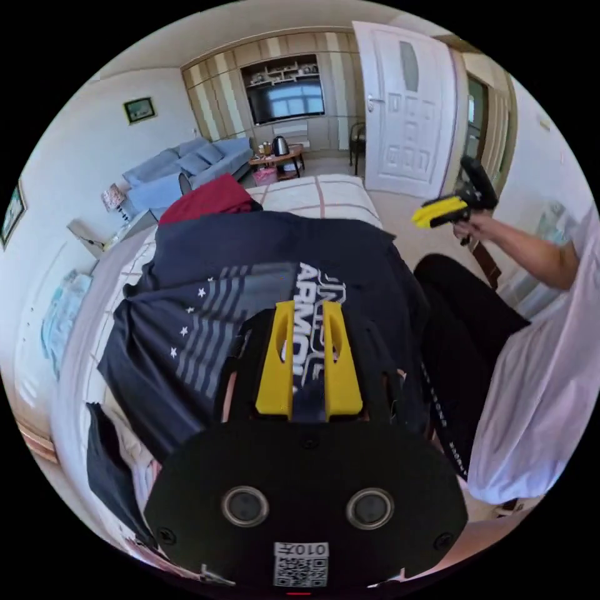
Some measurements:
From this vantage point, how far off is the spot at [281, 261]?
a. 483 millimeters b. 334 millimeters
b
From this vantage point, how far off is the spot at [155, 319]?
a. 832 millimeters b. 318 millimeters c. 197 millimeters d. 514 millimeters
b
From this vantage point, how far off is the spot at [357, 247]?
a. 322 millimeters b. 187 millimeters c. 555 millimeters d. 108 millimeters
a
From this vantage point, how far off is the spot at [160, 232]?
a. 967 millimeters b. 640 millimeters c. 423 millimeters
c
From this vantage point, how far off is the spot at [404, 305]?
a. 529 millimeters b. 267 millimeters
b
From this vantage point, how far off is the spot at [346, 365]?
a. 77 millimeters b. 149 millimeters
a
